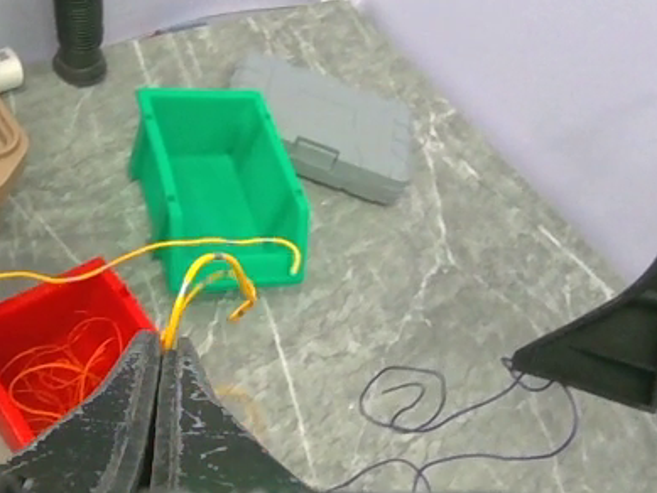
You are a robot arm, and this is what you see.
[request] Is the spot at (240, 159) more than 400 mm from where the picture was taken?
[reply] yes
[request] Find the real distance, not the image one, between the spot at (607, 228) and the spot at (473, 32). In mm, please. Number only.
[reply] 275
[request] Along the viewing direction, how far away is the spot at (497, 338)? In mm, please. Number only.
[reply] 721
